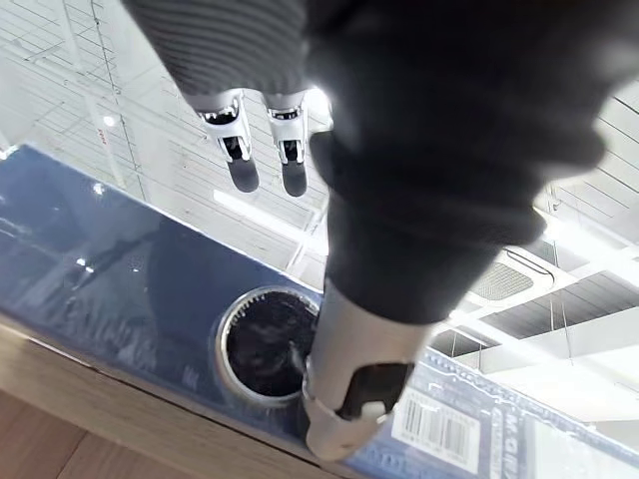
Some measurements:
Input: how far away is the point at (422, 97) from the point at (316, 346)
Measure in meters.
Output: 0.05 meters.
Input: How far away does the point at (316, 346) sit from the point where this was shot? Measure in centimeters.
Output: 7 centimeters.
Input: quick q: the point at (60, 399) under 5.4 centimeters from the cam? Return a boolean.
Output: False
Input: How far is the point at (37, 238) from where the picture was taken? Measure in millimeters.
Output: 81 millimeters.
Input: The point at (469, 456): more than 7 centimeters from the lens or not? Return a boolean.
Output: True
